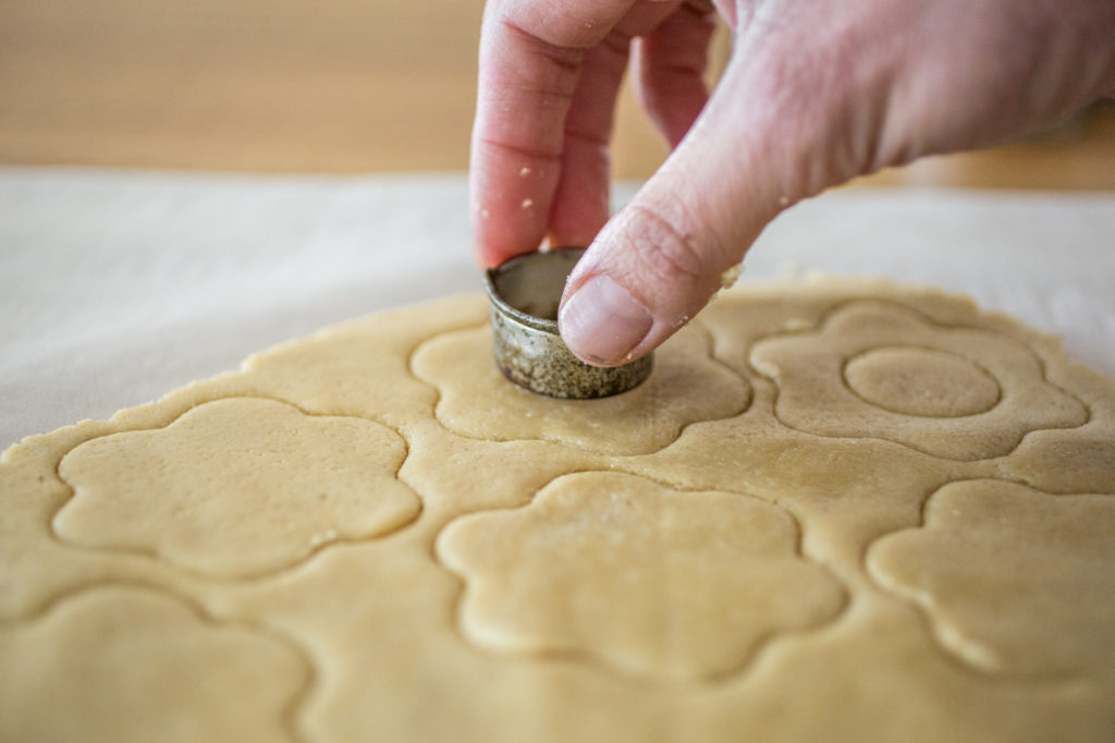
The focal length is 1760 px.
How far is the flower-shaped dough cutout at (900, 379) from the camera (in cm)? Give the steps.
Endpoints: (749, 353), (1090, 415)
Actual span ≈ 5.0 cm
Span in the image = sqrt((1090 - 749)^2 + (415 - 353)^2) = 347 px
Depth = focal length * actual span / span in the image = 1760 * 5.0 / 347 = 25.4 cm
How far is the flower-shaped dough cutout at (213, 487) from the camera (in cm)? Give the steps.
Endpoints: (58, 538), (395, 434)
Actual span ≈ 4.5 cm
Span in the image = sqrt((395 - 58)^2 + (538 - 434)^2) = 353 px
Depth = focal length * actual span / span in the image = 1760 * 4.5 / 353 = 22.4 cm
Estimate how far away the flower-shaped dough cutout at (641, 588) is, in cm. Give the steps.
Endpoints: (436, 539), (840, 611)
Actual span ≈ 5.0 cm
Span in the image = sqrt((840 - 436)^2 + (611 - 539)^2) = 410 px
Depth = focal length * actual span / span in the image = 1760 * 5.0 / 410 = 21.5 cm
